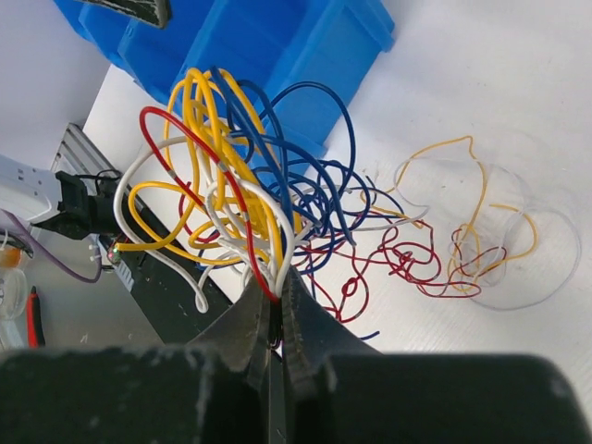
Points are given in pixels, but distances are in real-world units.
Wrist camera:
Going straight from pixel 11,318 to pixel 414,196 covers ninety-two centimetres.
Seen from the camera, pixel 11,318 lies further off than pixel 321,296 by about forty-one centimetres.
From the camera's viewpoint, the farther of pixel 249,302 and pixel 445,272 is pixel 445,272.
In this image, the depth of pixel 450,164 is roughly thirty-nine centimetres.
